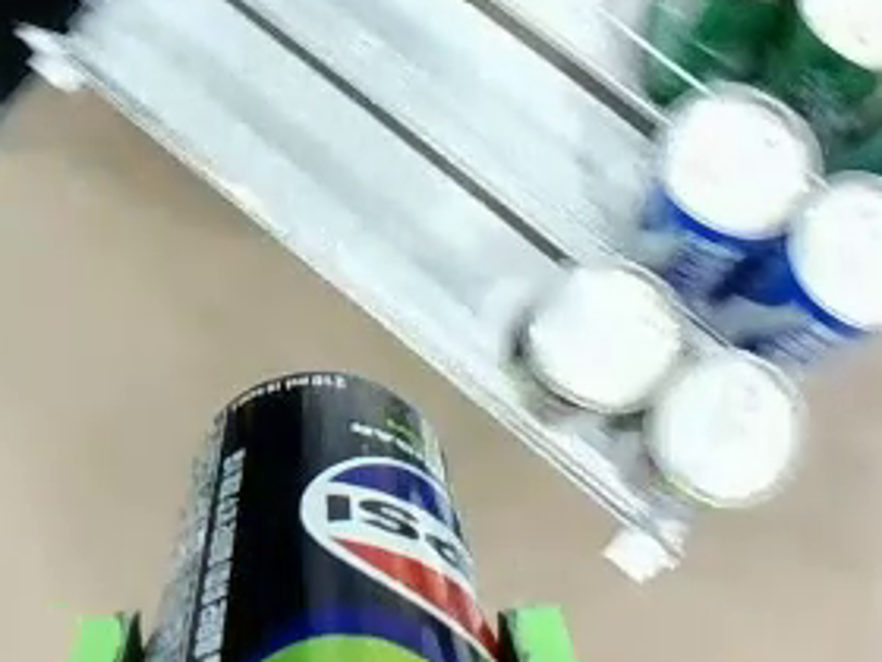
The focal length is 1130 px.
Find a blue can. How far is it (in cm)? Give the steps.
Pixel: (738, 156)
Endpoints: (658, 152), (782, 234)
Apparent size = √((782 − 658)² + (234 − 152)²) = 149 px
Actual size ≈ 5.0 cm
Depth = focal length × actual size ÷ apparent size = 1130 × 5.0 ÷ 149 = 37.9 cm
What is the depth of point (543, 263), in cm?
49.8
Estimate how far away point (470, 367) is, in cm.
49.1
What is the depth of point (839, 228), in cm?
34.9
